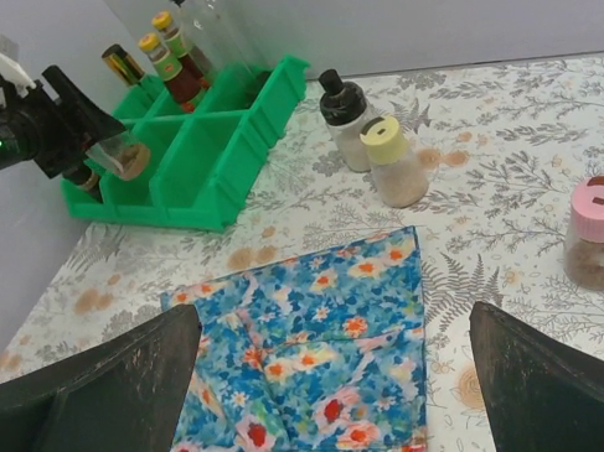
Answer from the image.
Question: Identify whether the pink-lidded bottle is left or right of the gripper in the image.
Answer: Right.

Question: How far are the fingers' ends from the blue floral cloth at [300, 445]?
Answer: 380 mm.

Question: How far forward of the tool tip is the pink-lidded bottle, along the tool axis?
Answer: 192 mm.

